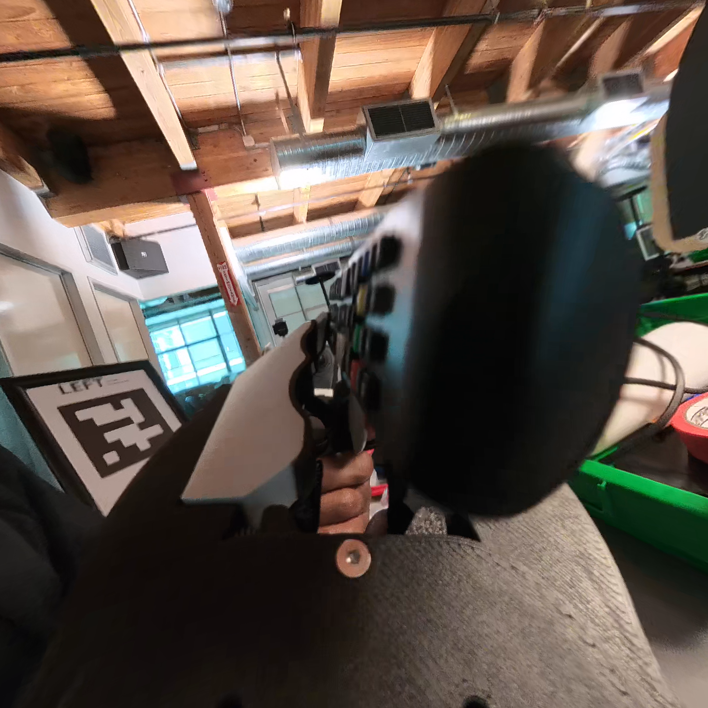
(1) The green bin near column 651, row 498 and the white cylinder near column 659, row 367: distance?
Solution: About 0.19 m
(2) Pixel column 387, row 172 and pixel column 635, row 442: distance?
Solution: About 4.81 m
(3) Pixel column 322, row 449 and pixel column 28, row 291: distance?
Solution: About 3.28 m
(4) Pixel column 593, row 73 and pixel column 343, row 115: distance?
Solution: About 3.14 m
